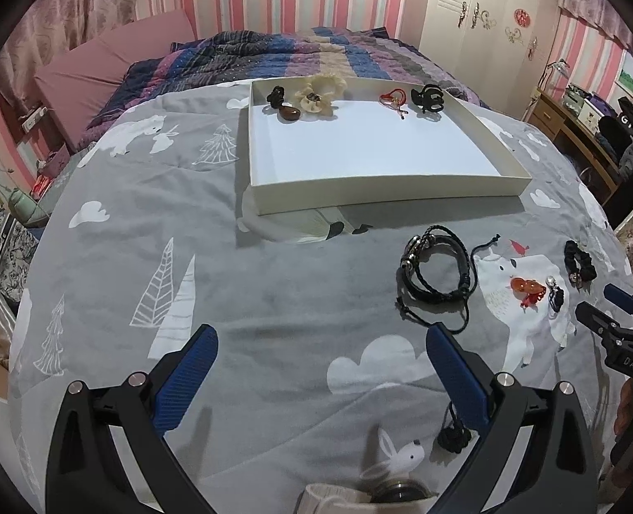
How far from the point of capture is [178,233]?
0.633ft

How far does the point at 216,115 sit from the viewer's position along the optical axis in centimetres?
29.6

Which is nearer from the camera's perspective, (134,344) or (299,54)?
(134,344)

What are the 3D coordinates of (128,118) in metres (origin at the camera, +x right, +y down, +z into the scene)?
(-0.342, -0.250, 0.317)

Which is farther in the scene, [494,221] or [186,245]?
[494,221]

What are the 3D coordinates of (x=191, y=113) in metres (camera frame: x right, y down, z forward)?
(-0.187, -0.214, 0.304)

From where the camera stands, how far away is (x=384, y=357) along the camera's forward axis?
0.15 metres

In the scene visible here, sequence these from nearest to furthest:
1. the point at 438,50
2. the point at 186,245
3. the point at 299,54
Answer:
the point at 186,245
the point at 299,54
the point at 438,50

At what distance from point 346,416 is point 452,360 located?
0.09 metres

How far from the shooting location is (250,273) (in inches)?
7.04

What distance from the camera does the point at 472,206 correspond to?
0.23 m

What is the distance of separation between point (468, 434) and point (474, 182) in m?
0.23

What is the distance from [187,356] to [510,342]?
0.22 metres

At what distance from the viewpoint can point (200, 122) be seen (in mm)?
287

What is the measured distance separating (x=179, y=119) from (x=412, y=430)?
44.3cm

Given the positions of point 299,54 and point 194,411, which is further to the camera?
point 299,54

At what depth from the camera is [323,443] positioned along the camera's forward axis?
123 millimetres

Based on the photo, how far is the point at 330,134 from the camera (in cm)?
27.4

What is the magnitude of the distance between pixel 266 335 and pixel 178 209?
0.14 m

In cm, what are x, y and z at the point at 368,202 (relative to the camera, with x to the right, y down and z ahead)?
(4.5, -4.8, 21.7)

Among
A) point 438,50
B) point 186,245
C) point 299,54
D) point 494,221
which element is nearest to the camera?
point 186,245

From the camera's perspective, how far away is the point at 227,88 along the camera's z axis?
34.9 centimetres

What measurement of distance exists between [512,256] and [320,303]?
0.20 metres
